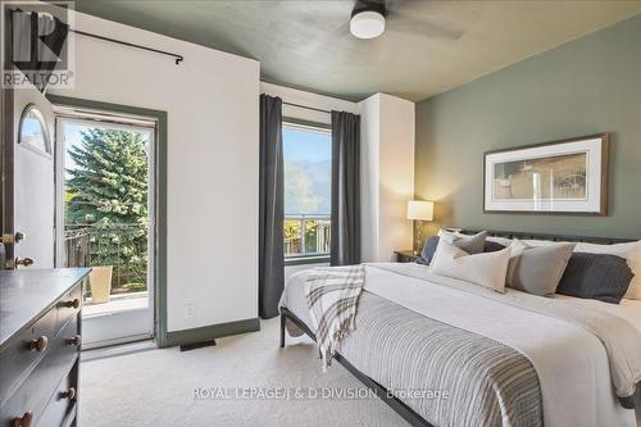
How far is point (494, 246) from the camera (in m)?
2.811
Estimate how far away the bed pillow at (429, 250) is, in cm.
321.7
